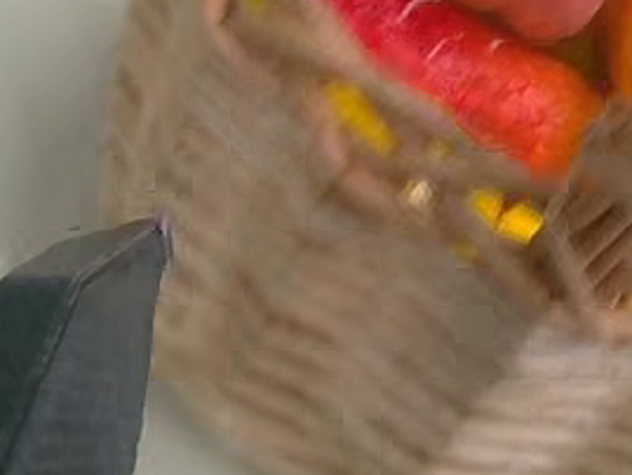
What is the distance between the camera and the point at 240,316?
0.565 ft

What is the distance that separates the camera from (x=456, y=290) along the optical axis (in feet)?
0.44

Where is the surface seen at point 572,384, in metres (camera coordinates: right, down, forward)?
(0.039, 0.022, 0.141)

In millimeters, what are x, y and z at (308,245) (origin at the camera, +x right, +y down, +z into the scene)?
(-1, 1, 148)

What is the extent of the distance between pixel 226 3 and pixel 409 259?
0.05 m

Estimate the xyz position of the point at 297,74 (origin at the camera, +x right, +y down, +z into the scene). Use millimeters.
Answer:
(-3, -24, 136)

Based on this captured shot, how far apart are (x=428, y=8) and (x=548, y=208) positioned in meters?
0.10

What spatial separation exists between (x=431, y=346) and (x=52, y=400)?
0.293 feet

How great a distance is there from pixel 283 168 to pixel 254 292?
31 mm

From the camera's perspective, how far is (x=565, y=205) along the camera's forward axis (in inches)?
4.54

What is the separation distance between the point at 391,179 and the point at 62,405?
0.07m

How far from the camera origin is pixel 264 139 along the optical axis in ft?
0.47

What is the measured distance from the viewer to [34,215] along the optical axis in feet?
0.73

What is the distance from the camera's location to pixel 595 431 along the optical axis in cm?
15.5

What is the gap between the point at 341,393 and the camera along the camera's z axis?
172 millimetres

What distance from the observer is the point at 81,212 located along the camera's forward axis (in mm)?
228

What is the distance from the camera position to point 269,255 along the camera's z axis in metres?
0.16

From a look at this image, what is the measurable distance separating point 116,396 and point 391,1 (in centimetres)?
14.2
